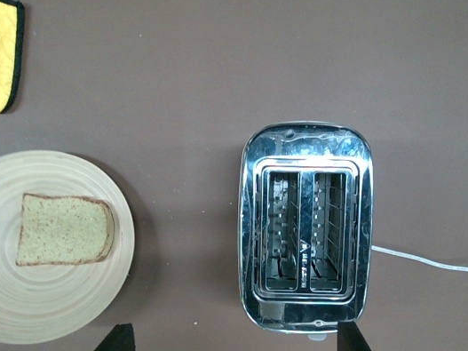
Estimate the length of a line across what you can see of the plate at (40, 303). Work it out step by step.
True size ≈ 31.3 cm
Edge pixels: (53, 151), (53, 339)
Size in pixels = 339 - 151 = 188 px
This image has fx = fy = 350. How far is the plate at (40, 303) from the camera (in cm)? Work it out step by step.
Depth = focal length × true size / size in pixels = 350 × 31.3 / 188 = 58.3 cm
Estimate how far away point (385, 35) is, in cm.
54.4
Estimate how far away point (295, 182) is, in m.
0.421
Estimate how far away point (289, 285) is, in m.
0.415
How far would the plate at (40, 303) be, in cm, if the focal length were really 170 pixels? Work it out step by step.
Depth = focal length × true size / size in pixels = 170 × 31.3 / 188 = 28.3 cm
